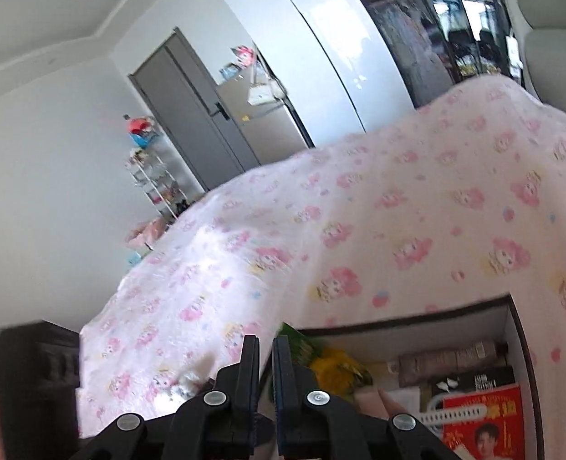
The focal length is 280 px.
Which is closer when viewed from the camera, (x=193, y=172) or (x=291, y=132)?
(x=291, y=132)

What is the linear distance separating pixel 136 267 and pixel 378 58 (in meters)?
1.804

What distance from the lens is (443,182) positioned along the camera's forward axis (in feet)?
1.948

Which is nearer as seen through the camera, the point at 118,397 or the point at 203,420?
the point at 203,420

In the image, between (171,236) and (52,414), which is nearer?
(52,414)

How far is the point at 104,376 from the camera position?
0.558 meters

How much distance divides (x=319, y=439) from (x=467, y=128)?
35.08 inches

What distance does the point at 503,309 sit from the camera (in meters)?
0.231

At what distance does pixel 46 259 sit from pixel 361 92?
2509 millimetres

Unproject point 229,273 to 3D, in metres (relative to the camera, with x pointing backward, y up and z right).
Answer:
(-0.670, -0.106, -0.131)

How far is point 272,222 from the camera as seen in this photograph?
0.815 metres

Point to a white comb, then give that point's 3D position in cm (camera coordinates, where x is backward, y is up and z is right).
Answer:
[456,413], at (-19.1, -17.0, 17.7)

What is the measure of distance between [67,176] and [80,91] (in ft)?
3.106

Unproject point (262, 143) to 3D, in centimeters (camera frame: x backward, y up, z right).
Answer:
(-218.2, 70.1, -16.0)

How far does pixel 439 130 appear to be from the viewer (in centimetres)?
78.0

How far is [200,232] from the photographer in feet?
3.197

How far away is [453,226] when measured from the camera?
18.54 inches

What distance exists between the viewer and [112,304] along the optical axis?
937 mm
